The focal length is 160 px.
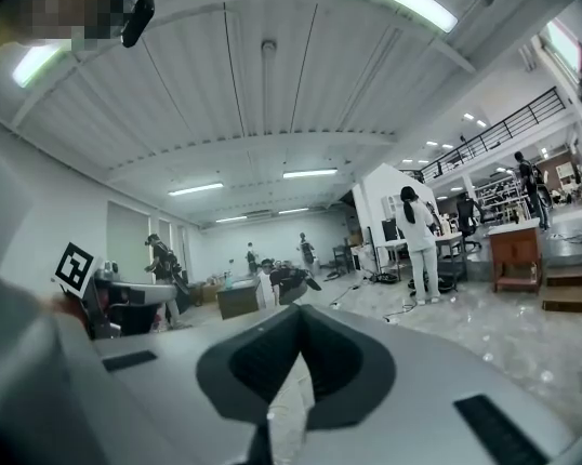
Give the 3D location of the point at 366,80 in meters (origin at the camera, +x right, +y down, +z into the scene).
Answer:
(0.906, -1.873, 1.415)

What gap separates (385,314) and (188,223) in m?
5.911

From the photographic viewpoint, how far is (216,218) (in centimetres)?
516.2

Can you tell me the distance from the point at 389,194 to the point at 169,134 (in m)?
6.049

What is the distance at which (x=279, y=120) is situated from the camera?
204.8 cm

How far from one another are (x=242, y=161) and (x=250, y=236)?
8.871 feet

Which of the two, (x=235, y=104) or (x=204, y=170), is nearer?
(x=235, y=104)

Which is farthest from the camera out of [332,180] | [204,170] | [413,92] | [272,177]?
[332,180]

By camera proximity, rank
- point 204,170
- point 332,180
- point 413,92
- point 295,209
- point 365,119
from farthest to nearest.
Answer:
point 295,209 > point 332,180 > point 204,170 > point 365,119 > point 413,92

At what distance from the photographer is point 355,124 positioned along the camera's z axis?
2.307m

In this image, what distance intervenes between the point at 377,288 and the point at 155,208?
19.016ft

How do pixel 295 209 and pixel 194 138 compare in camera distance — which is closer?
pixel 194 138

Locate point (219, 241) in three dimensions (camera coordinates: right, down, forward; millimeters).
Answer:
(-2336, 312, 5103)

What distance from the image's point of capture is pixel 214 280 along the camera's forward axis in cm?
460.0

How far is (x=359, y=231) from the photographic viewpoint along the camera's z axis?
5136 mm

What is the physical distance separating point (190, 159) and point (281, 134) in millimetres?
1505

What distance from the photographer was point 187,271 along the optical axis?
5.065 m

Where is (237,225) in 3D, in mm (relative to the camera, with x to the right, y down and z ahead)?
(-1739, -219, 5182)

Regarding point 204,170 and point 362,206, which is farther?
point 362,206

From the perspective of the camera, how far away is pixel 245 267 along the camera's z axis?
16.739 ft

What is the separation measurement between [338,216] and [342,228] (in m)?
0.441

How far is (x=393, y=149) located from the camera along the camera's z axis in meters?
2.775

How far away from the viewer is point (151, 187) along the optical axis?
300.3 centimetres
